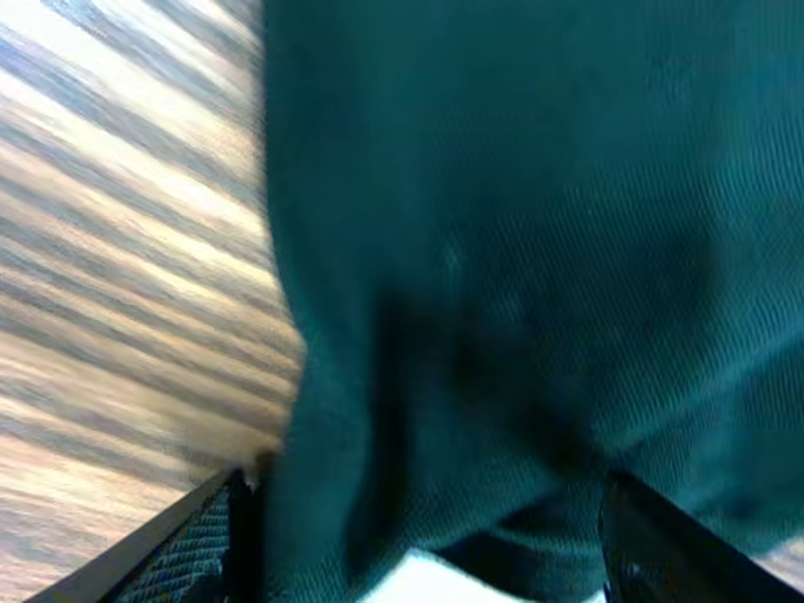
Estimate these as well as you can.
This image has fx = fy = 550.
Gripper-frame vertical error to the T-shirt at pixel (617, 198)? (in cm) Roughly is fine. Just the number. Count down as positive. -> -5
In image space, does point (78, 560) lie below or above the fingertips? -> below
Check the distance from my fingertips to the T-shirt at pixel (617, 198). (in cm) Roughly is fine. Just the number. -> 6
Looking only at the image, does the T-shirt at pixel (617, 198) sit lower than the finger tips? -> no
